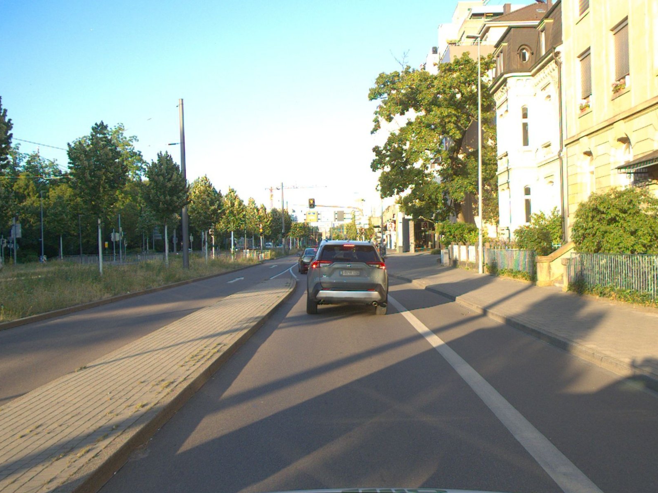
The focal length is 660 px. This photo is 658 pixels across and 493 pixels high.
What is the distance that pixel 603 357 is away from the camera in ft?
28.9

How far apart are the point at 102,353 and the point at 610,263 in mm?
13301

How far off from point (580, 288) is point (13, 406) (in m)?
14.5

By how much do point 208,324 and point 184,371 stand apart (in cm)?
502

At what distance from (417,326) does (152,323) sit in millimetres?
5649

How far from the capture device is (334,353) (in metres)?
9.68

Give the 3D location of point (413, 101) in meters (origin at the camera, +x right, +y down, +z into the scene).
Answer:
(5.83, -9.55, 45.69)

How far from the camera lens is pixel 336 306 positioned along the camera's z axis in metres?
14.4

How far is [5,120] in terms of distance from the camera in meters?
15.9

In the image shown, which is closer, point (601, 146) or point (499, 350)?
point (499, 350)

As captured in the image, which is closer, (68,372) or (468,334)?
(68,372)

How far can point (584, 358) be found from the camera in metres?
9.30

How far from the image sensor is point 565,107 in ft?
95.3

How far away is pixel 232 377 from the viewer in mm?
7949

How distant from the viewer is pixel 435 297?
2090 centimetres

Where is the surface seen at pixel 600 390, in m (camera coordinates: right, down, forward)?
(2.99, 1.51, 7.19)

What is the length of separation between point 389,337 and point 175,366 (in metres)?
4.27

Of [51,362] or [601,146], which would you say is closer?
[51,362]

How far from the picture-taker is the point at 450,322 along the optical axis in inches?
549

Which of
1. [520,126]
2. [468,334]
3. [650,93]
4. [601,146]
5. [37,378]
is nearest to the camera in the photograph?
[37,378]

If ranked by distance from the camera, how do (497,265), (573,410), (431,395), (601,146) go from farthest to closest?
1. (497,265)
2. (601,146)
3. (431,395)
4. (573,410)

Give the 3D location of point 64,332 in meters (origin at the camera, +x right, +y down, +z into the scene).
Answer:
(-5.11, 1.59, 13.11)

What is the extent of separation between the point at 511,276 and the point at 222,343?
17.1 metres
